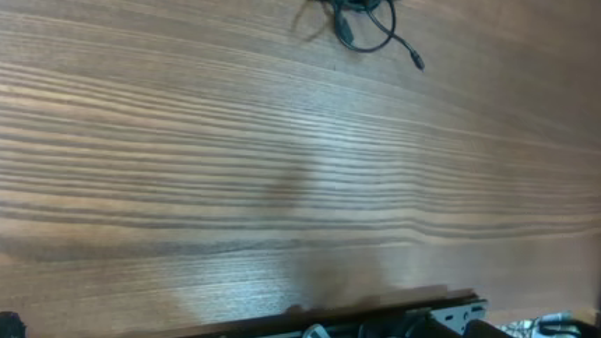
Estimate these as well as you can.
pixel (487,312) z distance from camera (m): 0.704
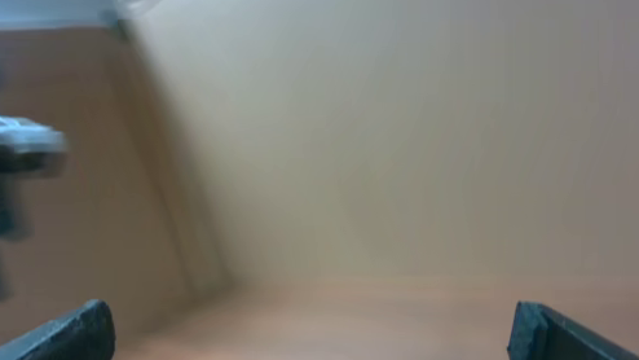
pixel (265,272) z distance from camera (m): 1.060
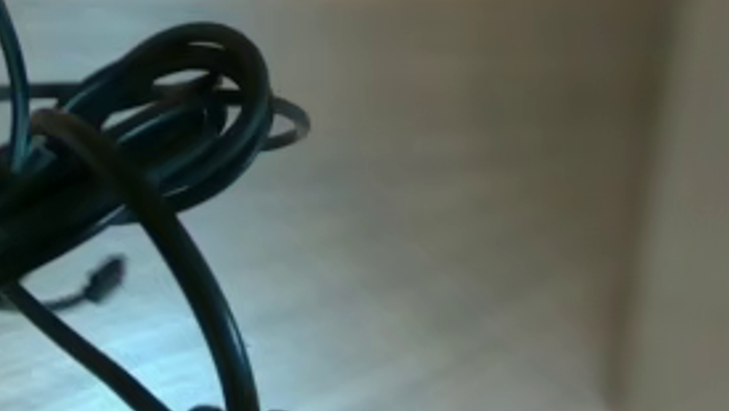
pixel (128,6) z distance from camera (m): 0.325
